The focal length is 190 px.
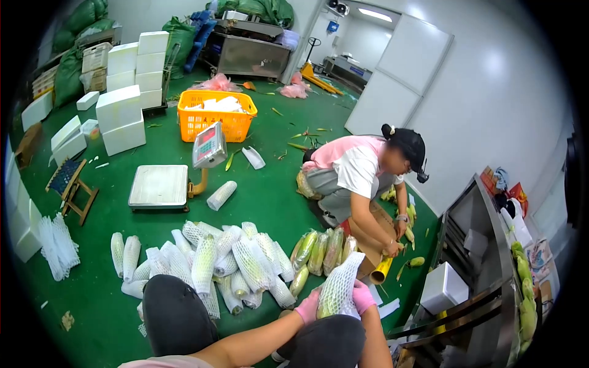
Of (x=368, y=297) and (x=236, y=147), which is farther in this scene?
(x=236, y=147)

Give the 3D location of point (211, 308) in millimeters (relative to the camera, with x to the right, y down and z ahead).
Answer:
(-306, 487, 547)

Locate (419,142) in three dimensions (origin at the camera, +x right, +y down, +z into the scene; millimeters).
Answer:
(588, -176, 711)

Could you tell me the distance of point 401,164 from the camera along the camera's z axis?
78.4 cm

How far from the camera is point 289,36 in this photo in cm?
249.8

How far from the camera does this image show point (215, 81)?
6.649ft

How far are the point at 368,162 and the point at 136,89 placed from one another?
148.2 centimetres

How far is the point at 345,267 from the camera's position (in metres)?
0.484

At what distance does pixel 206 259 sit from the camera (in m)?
0.566

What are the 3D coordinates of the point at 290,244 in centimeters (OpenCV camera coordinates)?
(-0.5, 32.7, 94.2)

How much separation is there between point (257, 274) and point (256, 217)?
41.5cm

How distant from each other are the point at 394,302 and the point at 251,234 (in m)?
0.958

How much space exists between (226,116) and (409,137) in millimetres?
1162

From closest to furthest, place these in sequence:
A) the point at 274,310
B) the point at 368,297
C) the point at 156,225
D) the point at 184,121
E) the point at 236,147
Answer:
the point at 368,297
the point at 274,310
the point at 156,225
the point at 184,121
the point at 236,147

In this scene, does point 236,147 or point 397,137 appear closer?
point 397,137

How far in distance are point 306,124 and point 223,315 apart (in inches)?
83.48

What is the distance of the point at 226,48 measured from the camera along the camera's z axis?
205.9 centimetres

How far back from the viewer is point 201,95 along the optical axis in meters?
1.380

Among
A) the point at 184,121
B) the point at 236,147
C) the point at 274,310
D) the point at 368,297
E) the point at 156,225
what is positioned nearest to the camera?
the point at 368,297

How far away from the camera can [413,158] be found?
0.720 metres

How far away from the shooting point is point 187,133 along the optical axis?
1.230 metres

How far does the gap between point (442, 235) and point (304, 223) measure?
1356 mm

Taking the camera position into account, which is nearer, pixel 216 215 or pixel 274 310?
pixel 274 310
